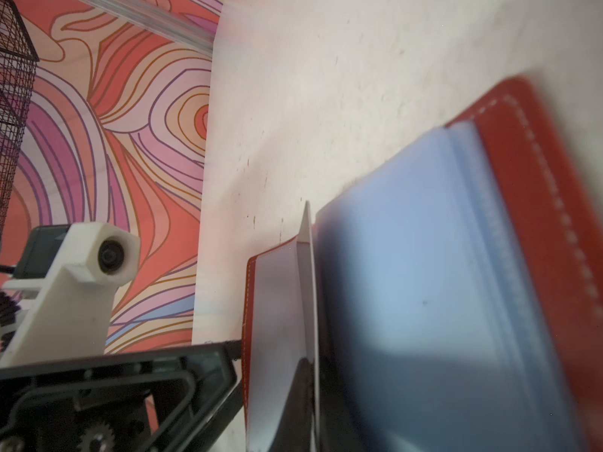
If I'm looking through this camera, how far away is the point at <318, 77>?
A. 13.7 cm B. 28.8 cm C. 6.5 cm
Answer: A
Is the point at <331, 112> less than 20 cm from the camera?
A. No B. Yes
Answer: B
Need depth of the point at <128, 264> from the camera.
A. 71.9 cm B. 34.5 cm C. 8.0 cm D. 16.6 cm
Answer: D
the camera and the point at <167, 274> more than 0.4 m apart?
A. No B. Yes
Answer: B
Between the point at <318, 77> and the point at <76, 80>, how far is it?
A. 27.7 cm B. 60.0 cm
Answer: B
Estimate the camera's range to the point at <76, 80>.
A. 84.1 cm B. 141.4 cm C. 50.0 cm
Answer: C
